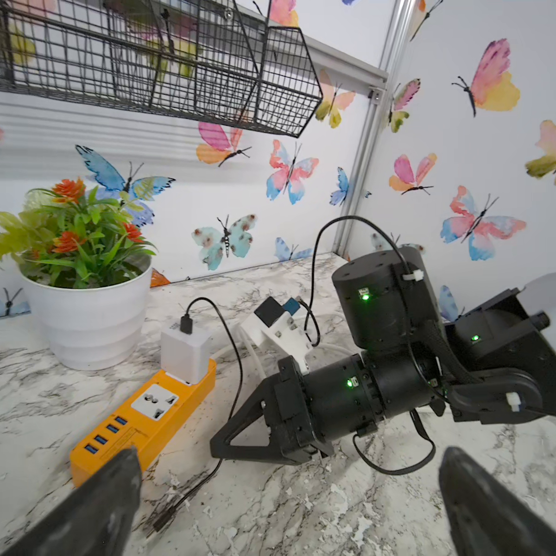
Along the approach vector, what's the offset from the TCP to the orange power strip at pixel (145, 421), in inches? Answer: 5.7 inches
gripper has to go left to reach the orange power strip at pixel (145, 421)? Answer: yes
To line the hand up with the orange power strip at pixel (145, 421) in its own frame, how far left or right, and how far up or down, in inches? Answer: left by 5.1 inches / down by 6.0 inches
